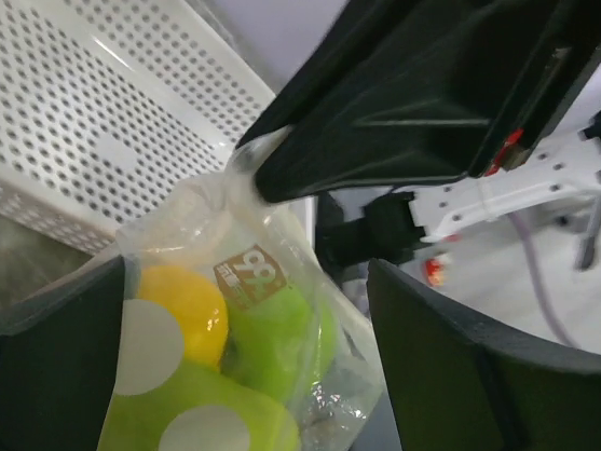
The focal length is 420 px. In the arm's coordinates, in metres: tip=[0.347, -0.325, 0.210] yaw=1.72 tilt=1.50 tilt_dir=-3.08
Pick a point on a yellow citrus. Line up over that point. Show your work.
Yellow citrus: pixel (176, 288)
Going straight down, the gripper lands at: (10, 356)
Offset right in the image: about -0.018 m (as if seen from straight overhead; perspective puts the point's pixel right of the landing spot)
Offset up in the image: about -0.009 m (as if seen from straight overhead; perspective puts the point's pixel above the landing spot)
Image right, in the arm's axes = (cos(yaw), sin(yaw)) = (cos(1.72), sin(1.72)) = (-0.149, 0.989)
Image up, in the arm's axes = (-sin(yaw), cos(yaw)) = (-0.989, -0.149)
Move = offset right * image right + offset up * image up = -0.018 * (-0.149, 0.989) + (-0.009) * (-0.989, -0.149) = (0.012, -0.016) m
Goal = tip + move = (0.347, -0.325) + (0.012, -0.016) = (0.359, -0.341) m
Distance to move = sqrt(0.012^2 + (-0.016)^2) = 0.02000 m
Lined up already (within 0.02 m)? 0.02000 >= 0.02, so no
